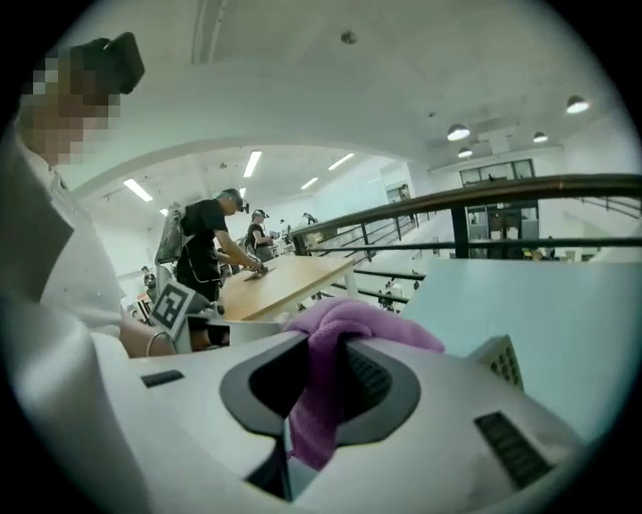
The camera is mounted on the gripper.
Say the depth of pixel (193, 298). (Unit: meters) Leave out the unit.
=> 0.16
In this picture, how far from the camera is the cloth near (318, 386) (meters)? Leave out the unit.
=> 0.09
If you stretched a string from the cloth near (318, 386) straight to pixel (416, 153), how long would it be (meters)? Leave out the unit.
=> 5.40
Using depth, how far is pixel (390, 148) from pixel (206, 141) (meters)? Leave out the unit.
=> 3.55
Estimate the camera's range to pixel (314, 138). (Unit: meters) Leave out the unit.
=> 1.85
